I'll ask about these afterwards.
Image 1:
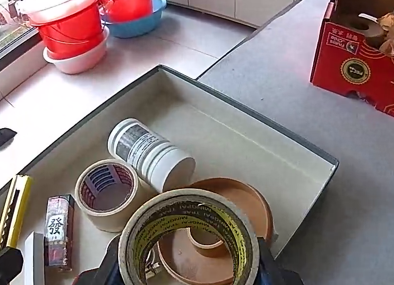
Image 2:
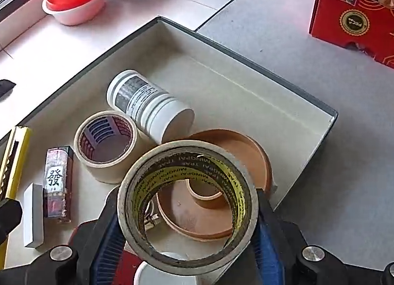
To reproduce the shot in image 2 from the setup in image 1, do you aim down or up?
down
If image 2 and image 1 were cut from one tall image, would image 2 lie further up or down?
down
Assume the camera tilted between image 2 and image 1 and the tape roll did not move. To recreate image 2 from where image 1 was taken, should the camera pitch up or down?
down
